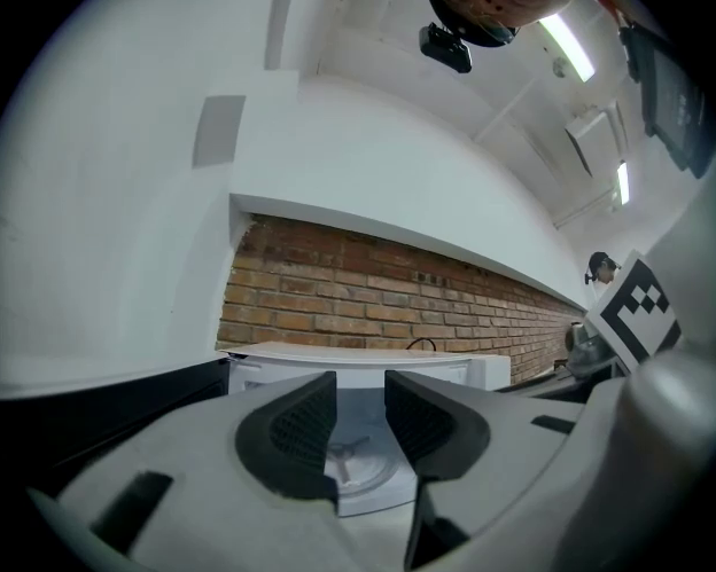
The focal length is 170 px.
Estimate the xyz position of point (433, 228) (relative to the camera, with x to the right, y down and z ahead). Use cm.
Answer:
(28.4, -21.8, 60.9)

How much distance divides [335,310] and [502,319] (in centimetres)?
97.0

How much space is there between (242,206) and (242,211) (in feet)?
0.09

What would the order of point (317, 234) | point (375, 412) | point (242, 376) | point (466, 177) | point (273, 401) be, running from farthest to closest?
1. point (466, 177)
2. point (317, 234)
3. point (375, 412)
4. point (242, 376)
5. point (273, 401)

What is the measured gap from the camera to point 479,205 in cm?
76.1

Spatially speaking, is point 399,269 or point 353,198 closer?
point 353,198

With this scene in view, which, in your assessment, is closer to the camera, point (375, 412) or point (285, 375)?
point (285, 375)

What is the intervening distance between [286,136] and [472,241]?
84.2cm

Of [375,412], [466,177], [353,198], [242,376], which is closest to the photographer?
[242,376]

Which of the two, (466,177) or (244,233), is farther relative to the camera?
(466,177)

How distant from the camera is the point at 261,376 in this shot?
16.3 centimetres

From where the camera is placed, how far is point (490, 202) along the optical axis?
82.5 centimetres

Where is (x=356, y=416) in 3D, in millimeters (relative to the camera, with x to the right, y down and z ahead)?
(-5, 362, 411)

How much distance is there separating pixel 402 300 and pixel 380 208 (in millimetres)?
354

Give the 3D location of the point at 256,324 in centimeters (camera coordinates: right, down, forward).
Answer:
(-31.5, 12.1, 48.6)

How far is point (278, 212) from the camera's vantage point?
20.73 inches

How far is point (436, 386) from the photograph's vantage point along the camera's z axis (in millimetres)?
81

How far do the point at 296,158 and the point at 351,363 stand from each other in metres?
0.62

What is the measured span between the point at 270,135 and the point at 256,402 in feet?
2.37

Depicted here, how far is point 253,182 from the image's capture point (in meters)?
0.44

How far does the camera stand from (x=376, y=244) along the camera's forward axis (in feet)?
2.30

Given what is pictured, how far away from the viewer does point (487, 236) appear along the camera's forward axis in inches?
28.13

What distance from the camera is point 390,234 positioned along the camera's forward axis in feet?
2.04
